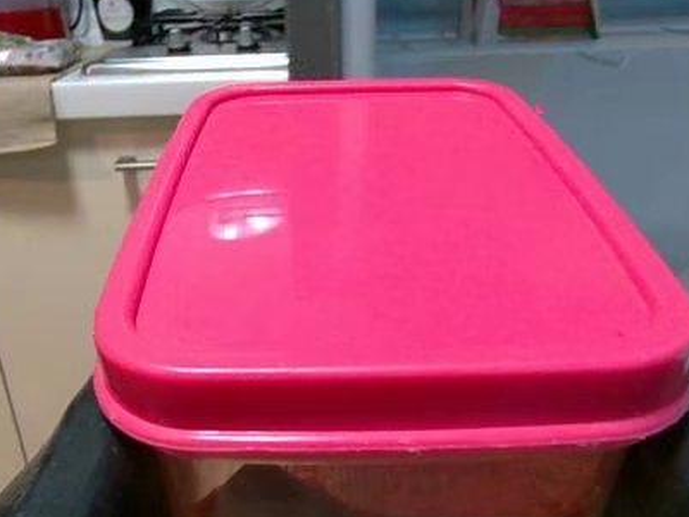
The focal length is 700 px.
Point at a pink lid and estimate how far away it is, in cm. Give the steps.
Location: (362, 267)
Edge pixels: (110, 273), (661, 262)
Size in the image = √((661 - 110)² + (273 - 262)²) = 551 px
Actual size ≈ 6.1 cm
Distance = focal length · actual size / size in the image = 700 · 6.1 / 551 = 7.7 cm
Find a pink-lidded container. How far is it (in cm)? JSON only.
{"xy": [393, 340], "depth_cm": 6.6}
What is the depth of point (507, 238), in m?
0.084
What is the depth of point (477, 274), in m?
0.077
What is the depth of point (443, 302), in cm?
7.2
